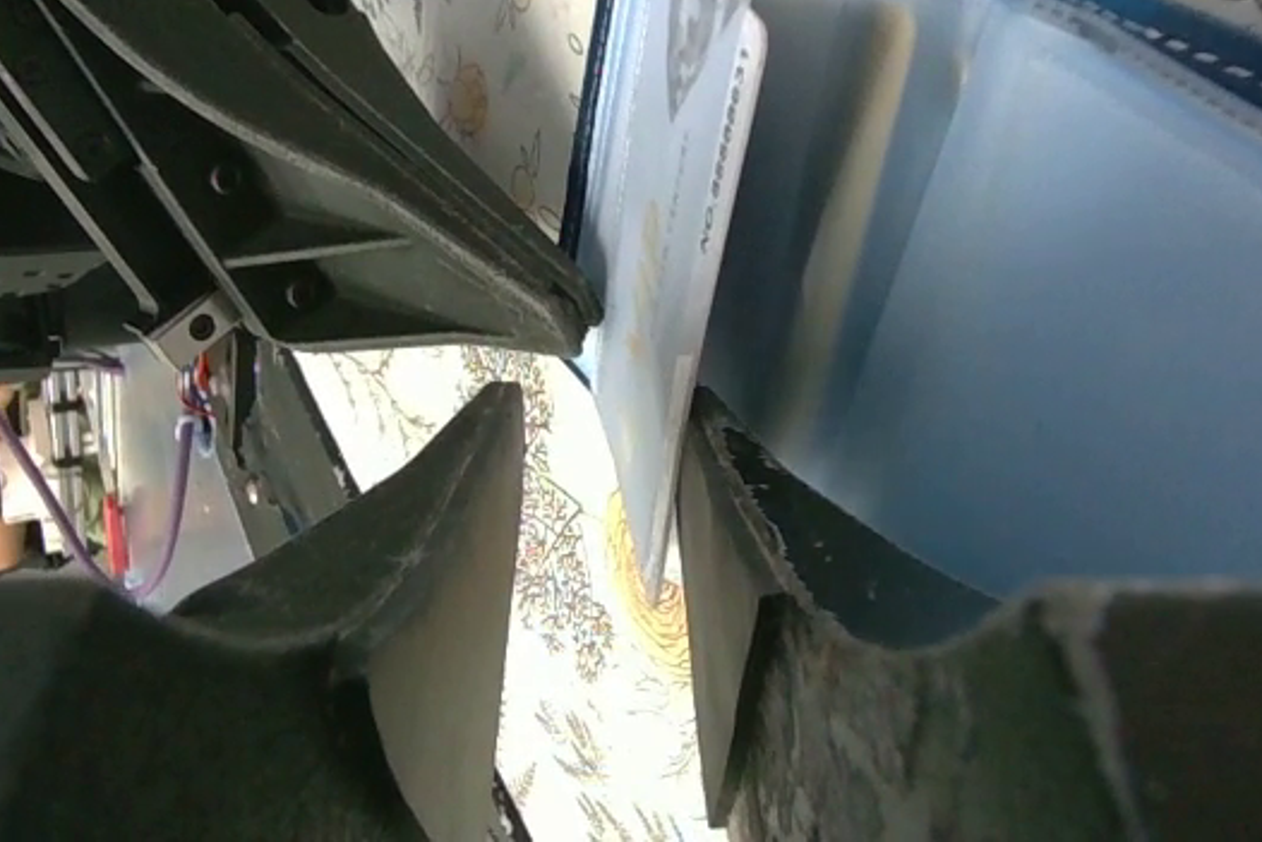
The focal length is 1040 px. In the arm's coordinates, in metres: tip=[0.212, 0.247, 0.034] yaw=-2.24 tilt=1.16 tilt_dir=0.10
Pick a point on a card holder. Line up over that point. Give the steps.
Card holder: at (1162, 291)
Spot straight below the gripper: (649, 396)
Error right in the image ≈ 0.069 m
Error up in the image ≈ 0.024 m
Image right, in the arm's axes = (cos(yaw), sin(yaw)) = (cos(-2.24), sin(-2.24)) = (-0.620, -0.784)
Image up, in the arm's axes = (-sin(yaw), cos(yaw)) = (0.784, -0.620)
Move = error right × image right + error up × image up = 0.069 × (-0.620, -0.784) + 0.024 × (0.784, -0.620) = (-0.024, -0.069) m
New position = tip + move = (0.212, 0.247) + (-0.024, -0.069) = (0.188, 0.178) m
Length of the move = √((-0.024)² + (-0.069)²) = 0.073 m
Already lined up (within 0.02 m)? 0.073 ≥ 0.02, so no
